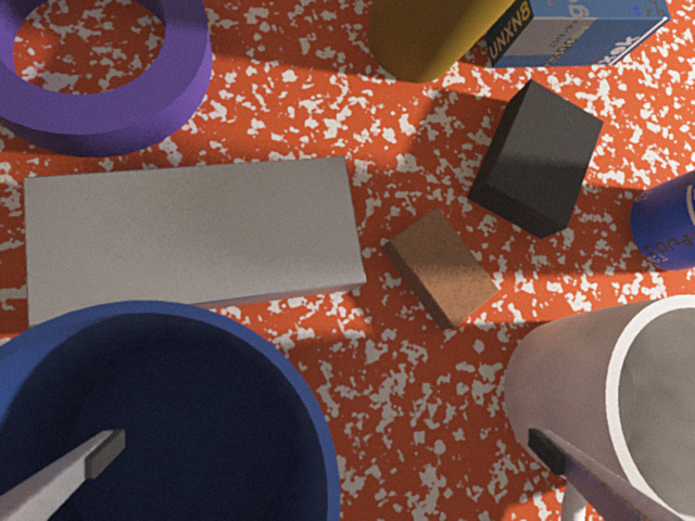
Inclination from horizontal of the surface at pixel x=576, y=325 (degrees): 88
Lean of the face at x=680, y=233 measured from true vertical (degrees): 0
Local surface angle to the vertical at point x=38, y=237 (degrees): 90
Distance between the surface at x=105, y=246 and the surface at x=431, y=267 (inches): 6
